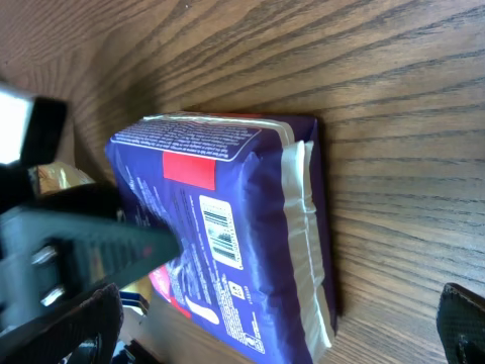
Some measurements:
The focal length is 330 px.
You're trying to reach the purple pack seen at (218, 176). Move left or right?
left
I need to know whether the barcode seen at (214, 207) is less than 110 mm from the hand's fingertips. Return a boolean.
true
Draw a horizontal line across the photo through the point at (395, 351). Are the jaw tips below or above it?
above
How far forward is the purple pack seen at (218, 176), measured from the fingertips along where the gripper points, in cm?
5.1 cm
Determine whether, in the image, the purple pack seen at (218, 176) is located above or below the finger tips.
above
